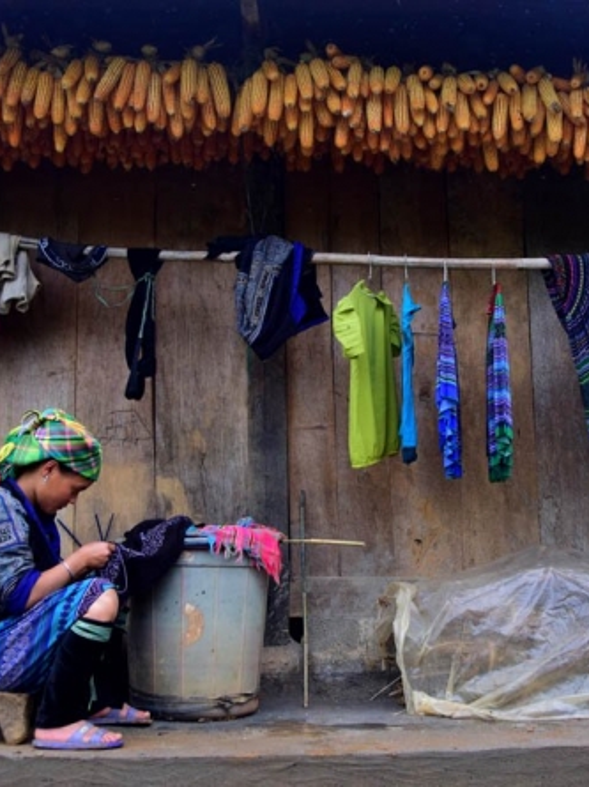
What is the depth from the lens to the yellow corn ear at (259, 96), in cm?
464.5
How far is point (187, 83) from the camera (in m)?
4.635
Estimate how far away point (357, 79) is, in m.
4.676
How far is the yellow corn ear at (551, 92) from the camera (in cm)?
483.6
